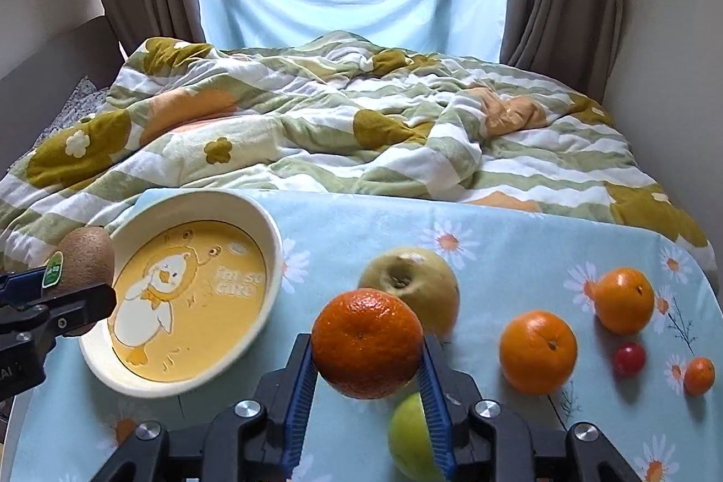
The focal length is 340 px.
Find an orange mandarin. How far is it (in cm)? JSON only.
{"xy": [367, 341], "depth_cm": 9.7}
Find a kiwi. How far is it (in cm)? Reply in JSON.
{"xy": [87, 256], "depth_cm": 12.9}
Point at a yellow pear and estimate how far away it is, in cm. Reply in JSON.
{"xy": [417, 278], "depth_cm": 20.2}
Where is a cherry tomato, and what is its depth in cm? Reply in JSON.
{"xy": [630, 359], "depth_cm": 19.6}
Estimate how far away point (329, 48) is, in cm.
98.0
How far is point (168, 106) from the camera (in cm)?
67.5
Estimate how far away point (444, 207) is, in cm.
32.1
